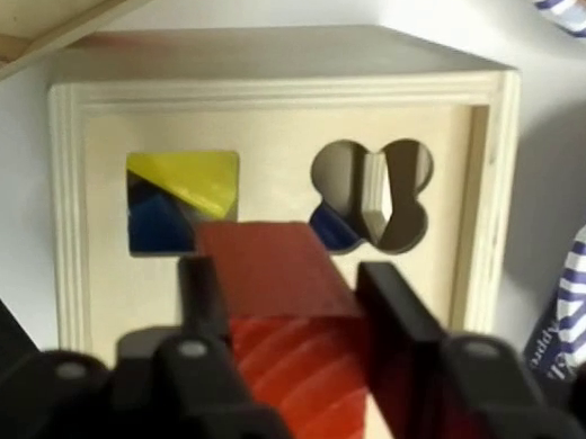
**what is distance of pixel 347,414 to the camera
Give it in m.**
0.161 m

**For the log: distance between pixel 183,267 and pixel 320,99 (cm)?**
10.4 cm

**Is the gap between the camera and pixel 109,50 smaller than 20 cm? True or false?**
false

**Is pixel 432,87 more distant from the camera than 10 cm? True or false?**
true

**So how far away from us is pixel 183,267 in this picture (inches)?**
6.3 in

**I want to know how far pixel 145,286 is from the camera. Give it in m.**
0.269 m

